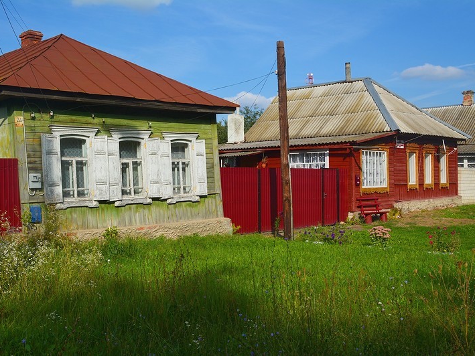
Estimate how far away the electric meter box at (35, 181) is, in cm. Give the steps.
Opposite edges: (35, 173), (35, 189)
Real span: about 33.6 cm
Span in the image = 189 - 173 = 16 px
Focal length: about 530 px
Depth = focal length * real span / span in the image = 530 * 33.6 / 16 = 1113.0 cm
